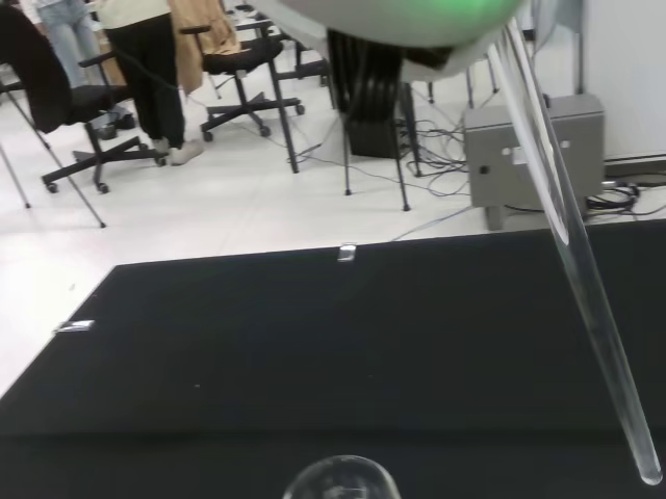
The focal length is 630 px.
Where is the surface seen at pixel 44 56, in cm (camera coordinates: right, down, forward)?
(-131.6, -87.8, 289.7)

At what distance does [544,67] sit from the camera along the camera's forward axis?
2.648 metres

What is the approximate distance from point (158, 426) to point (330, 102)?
3.697m

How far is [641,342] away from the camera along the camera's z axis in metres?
0.590

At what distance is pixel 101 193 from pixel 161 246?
0.879 meters

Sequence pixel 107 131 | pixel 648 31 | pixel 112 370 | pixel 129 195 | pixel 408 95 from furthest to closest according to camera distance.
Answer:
pixel 107 131, pixel 129 195, pixel 408 95, pixel 648 31, pixel 112 370

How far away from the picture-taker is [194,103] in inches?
178.15

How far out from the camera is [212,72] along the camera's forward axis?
388.7 centimetres

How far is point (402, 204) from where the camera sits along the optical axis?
264.4 cm

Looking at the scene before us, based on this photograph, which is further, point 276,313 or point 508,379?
point 276,313

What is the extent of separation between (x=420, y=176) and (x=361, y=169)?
322 mm

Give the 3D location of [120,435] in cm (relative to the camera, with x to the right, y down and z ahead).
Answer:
(-20.4, 17.5, 60.5)

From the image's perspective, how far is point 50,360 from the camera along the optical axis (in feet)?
2.422

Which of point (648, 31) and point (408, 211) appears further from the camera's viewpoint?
point (408, 211)

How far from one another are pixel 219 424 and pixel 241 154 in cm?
305.7

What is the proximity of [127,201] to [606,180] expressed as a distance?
2.209 metres

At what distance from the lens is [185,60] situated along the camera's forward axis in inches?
156.04

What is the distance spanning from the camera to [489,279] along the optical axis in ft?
2.374

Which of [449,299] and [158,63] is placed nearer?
[449,299]

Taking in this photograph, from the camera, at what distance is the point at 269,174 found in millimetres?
3199

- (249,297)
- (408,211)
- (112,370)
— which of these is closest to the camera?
(112,370)

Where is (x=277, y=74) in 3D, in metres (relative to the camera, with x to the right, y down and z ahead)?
(-0.282, -0.850, 3.062)

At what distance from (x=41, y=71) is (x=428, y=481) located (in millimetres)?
2970
